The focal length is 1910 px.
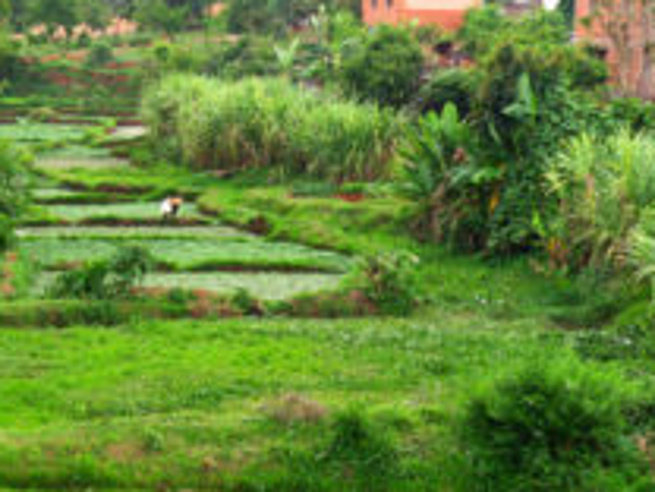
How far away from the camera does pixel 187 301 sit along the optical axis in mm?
18319

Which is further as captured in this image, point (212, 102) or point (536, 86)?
point (212, 102)

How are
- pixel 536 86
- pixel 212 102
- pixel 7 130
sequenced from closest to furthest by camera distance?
pixel 536 86 → pixel 212 102 → pixel 7 130

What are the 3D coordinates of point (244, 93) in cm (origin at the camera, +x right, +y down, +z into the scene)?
(-142, -275, 3543)

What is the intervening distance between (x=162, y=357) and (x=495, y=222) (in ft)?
23.6

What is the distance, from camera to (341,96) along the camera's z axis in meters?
37.9

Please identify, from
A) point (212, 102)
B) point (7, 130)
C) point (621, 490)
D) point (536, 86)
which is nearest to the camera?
point (621, 490)

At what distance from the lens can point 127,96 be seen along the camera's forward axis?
5585cm

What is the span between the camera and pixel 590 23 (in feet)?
138

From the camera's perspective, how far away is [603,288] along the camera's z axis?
18.1m

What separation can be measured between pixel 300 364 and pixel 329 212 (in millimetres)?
12016

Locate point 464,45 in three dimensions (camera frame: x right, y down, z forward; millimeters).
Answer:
(3164, -4613, 44306)

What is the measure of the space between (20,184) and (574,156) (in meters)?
7.13

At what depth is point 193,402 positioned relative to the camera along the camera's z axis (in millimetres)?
13363

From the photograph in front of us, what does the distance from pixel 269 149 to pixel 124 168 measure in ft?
10.2

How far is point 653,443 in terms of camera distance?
11839 millimetres

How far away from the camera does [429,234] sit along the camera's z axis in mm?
23587

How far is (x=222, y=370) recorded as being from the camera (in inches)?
575

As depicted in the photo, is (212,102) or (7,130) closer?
(212,102)

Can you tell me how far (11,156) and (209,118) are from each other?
11.4 meters

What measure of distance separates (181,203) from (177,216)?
906 millimetres

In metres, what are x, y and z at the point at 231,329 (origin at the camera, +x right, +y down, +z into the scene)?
(-0.79, 0.72, 16.91)
